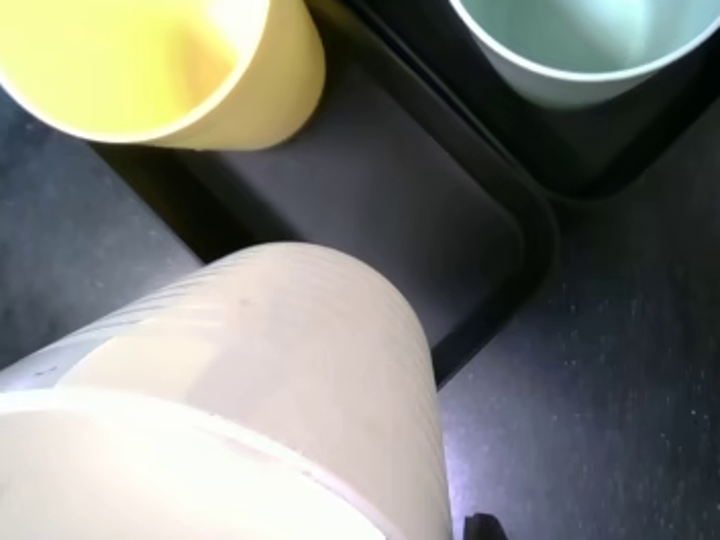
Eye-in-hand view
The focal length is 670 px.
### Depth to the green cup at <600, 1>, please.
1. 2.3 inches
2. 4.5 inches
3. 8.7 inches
3. 8.7 inches

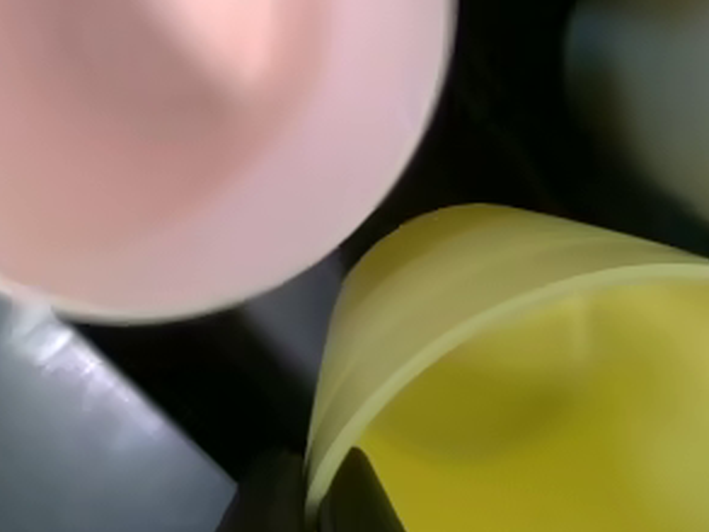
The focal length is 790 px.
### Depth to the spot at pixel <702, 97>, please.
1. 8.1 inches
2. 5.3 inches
2. 5.3 inches

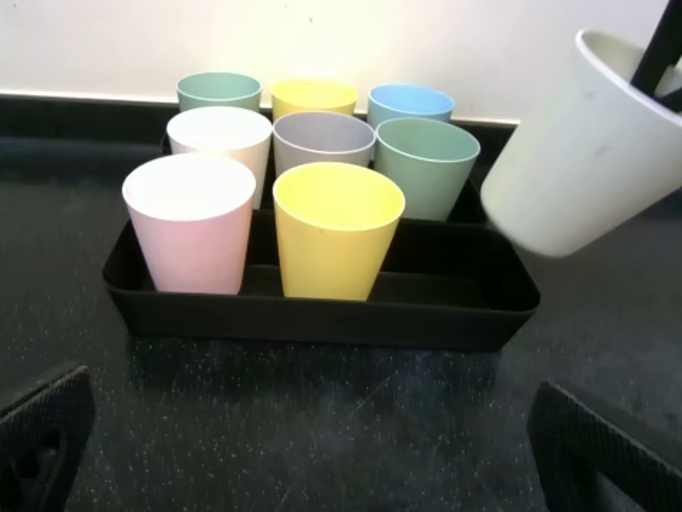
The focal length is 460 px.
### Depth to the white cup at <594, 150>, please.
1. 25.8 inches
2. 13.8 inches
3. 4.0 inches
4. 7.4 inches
4. 7.4 inches

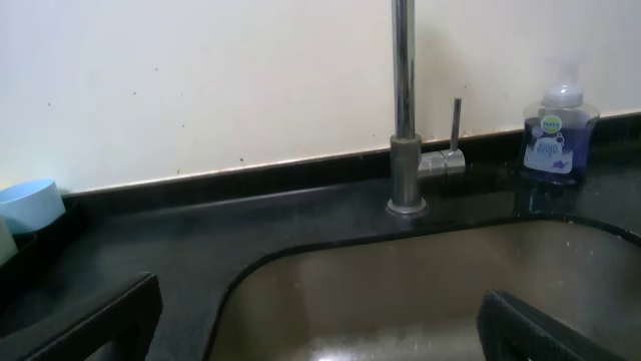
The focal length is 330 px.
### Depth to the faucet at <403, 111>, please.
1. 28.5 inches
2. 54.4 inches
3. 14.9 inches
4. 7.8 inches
3. 14.9 inches

